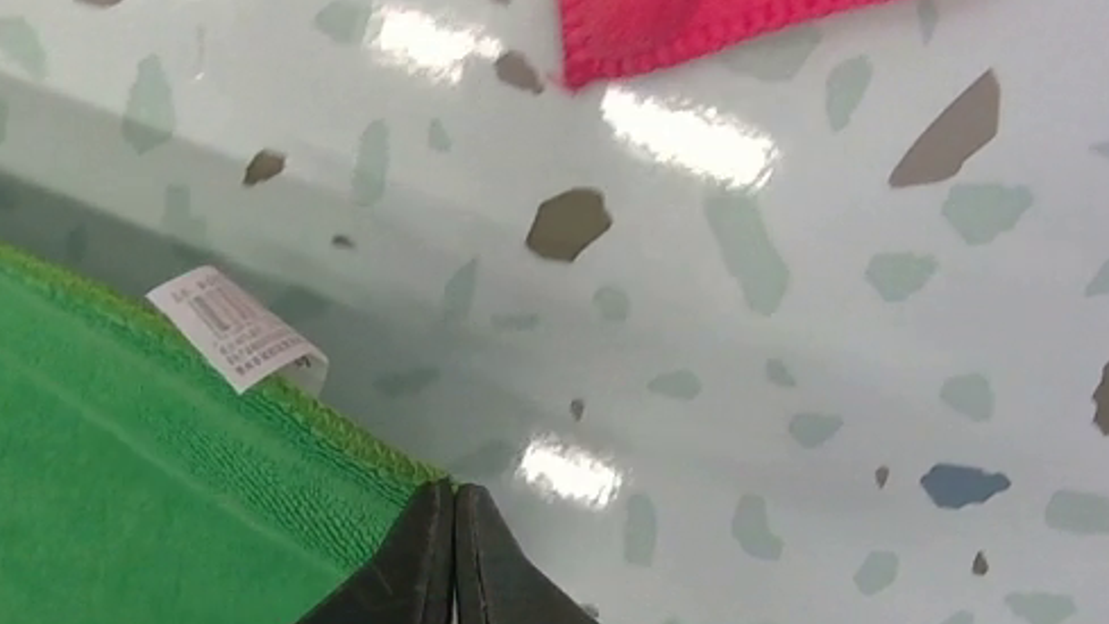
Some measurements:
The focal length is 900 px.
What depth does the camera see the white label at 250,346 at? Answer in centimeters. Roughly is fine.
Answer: 17 centimeters
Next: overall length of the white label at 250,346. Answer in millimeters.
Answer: 34 millimeters
